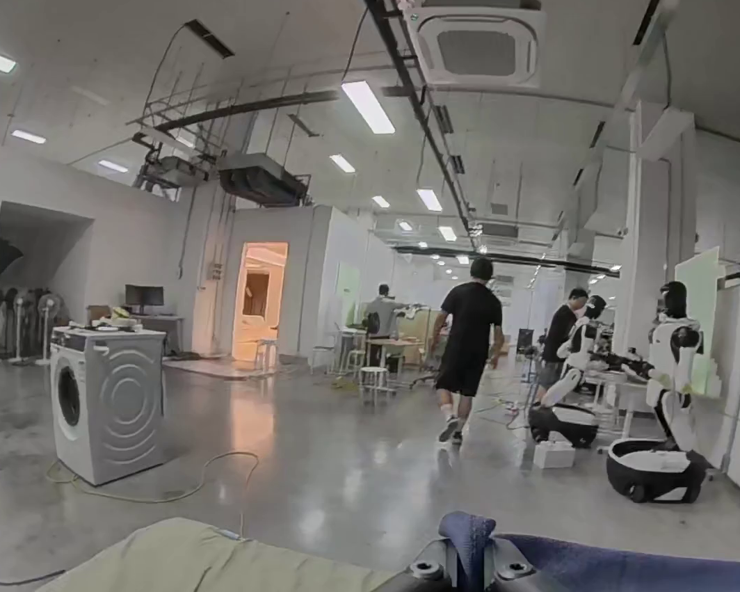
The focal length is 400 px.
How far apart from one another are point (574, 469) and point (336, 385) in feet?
12.574

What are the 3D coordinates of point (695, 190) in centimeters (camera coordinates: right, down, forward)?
(478.4, -191.9, 456.4)

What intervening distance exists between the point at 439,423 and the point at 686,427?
261.7 centimetres

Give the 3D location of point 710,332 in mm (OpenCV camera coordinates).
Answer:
(3047, 206, 2662)

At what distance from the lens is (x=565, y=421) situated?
3192 millimetres

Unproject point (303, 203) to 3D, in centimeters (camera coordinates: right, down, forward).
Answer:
(-130.8, -177.8, 757.4)

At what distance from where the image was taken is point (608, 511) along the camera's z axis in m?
1.865

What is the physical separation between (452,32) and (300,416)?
150.47 inches

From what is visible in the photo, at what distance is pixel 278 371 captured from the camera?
6559 mm

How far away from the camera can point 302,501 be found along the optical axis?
6.913 ft

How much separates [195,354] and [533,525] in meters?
6.642

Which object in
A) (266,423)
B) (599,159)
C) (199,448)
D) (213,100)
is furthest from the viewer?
(213,100)

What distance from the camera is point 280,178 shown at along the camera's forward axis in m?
6.825

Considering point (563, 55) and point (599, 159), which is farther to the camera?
point (599, 159)

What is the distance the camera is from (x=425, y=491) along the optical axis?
2.326 metres

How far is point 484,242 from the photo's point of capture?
24.999ft

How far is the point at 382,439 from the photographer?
346.2cm

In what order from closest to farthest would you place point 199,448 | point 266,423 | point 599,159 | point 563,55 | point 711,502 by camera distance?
1. point 711,502
2. point 199,448
3. point 266,423
4. point 563,55
5. point 599,159

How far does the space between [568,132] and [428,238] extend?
11.164 ft

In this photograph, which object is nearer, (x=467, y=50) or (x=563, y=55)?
(x=467, y=50)

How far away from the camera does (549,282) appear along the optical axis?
21.853 ft

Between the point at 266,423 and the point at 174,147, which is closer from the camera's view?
the point at 266,423

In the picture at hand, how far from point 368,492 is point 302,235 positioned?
18.608 feet
